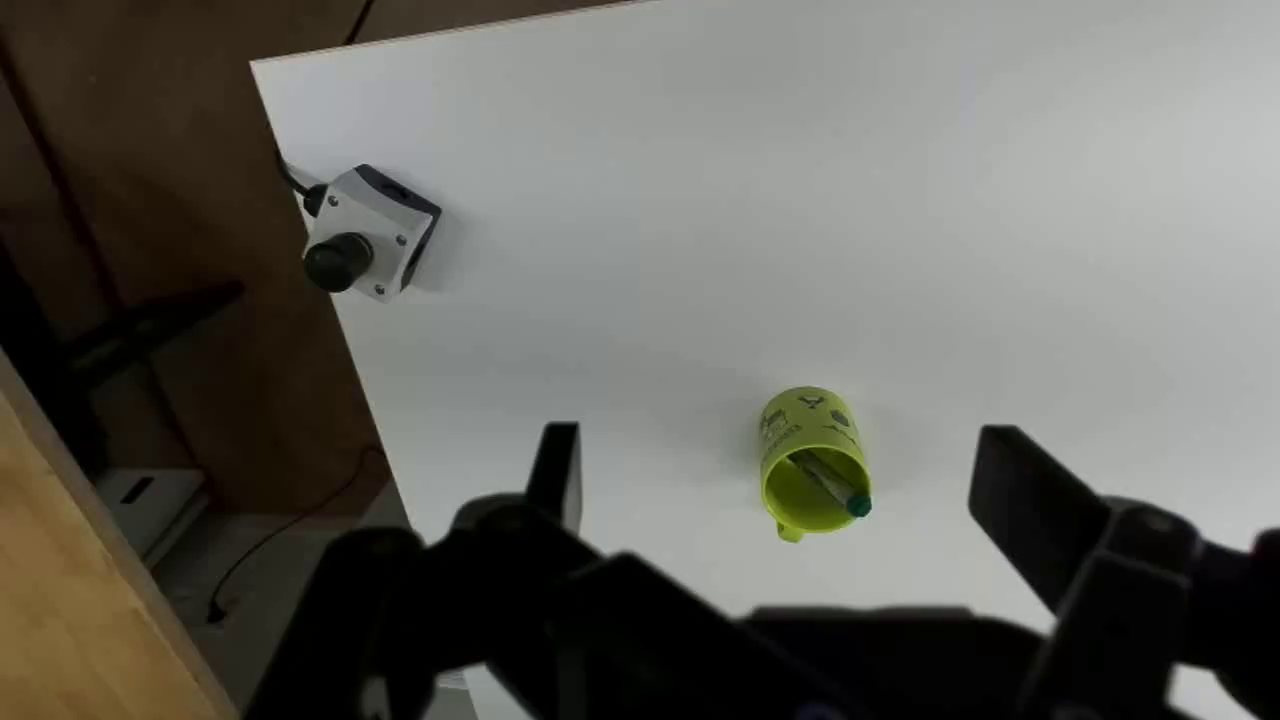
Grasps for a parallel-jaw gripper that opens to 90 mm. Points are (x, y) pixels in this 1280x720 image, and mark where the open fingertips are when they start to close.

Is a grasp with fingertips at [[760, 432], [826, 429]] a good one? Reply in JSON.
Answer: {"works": false, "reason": "finger_hits_object"}

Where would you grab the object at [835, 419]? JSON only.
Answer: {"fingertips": [[749, 454], [858, 422]]}

